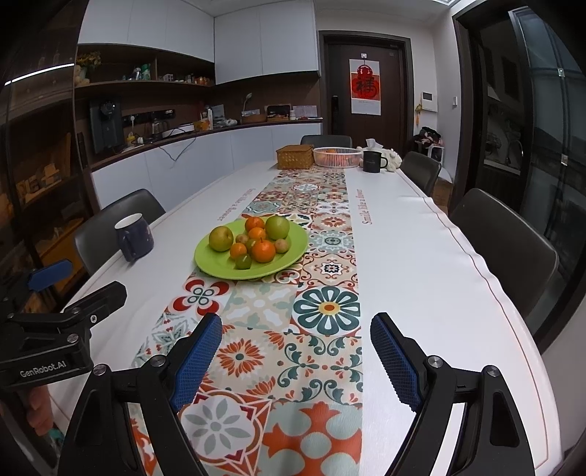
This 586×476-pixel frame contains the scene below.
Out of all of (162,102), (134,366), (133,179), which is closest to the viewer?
(134,366)

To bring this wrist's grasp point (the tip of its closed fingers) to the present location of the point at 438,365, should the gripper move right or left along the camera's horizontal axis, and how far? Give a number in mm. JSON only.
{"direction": "right", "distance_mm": 54}

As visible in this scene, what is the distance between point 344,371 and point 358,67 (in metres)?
2.700

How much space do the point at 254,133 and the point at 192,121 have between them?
0.711 m

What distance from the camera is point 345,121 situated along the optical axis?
2136 millimetres

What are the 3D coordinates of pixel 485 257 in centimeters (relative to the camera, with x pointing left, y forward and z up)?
(-41.9, 37.0, -1.3)

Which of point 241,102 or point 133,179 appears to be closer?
point 133,179

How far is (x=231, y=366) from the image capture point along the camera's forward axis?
9.01 inches

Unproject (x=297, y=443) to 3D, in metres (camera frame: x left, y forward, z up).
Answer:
(-0.001, 0.153, -0.176)

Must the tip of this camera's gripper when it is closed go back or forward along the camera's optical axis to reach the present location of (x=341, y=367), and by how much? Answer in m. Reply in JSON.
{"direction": "forward", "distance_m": 0.094}

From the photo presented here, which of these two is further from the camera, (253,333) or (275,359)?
(253,333)

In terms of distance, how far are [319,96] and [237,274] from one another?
88.80 inches

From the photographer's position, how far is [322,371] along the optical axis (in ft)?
0.724

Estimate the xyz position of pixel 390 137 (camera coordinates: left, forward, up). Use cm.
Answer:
(-105.0, 213.9, 128.5)

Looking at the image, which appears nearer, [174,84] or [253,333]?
[253,333]

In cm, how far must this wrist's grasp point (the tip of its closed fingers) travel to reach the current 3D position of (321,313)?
17.3

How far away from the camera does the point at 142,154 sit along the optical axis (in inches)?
38.05

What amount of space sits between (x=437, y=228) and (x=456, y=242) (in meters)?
0.075

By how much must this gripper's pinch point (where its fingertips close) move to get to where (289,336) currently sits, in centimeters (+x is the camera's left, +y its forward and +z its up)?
(0.9, 13.5, -6.7)

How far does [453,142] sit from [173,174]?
7.522 feet

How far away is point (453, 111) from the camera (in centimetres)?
136.7

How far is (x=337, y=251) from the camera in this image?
41.8cm

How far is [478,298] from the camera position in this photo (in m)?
0.281

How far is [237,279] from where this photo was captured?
362 mm

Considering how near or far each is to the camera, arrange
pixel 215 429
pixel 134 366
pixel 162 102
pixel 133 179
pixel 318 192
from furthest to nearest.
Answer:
pixel 162 102
pixel 133 179
pixel 318 192
pixel 134 366
pixel 215 429

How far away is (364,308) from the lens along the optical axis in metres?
0.296

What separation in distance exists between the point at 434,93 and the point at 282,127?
5.515 ft
